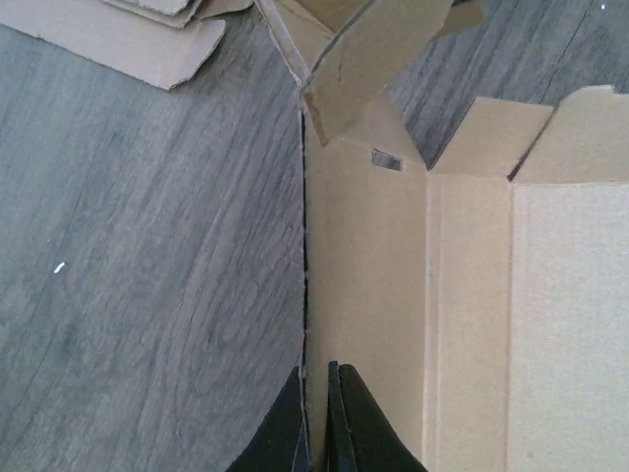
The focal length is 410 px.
distance from camera to the spot at pixel (69, 274) (cm)? 35.1 cm.
What's the distance from my viewpoint to the spot at pixel (100, 420) (cm)? 32.3 cm.
From this vantage point, how far off is the spot at pixel (143, 344) (cm)? 31.3 cm.
